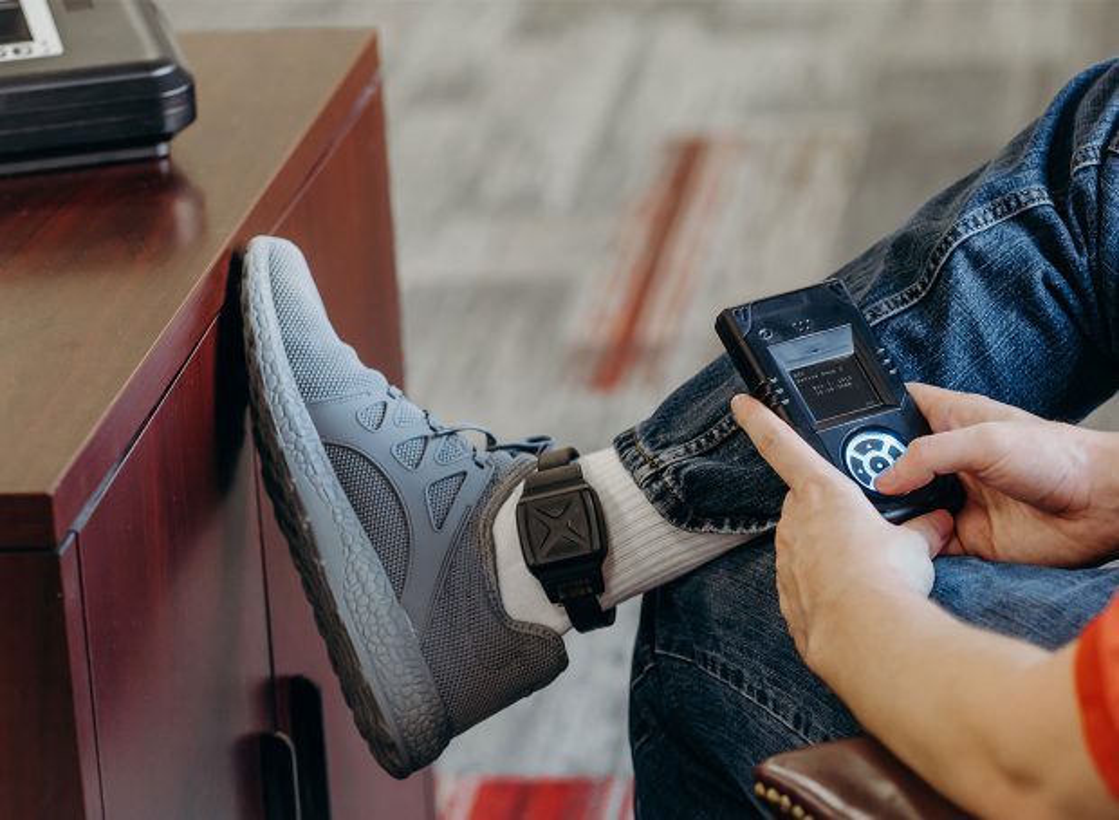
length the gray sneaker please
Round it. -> 1 ft
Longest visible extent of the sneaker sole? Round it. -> 1 ft
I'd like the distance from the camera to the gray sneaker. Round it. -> 5 ft
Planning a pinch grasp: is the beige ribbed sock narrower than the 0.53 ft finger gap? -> yes
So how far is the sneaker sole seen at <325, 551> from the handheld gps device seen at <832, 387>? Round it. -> 1 ft
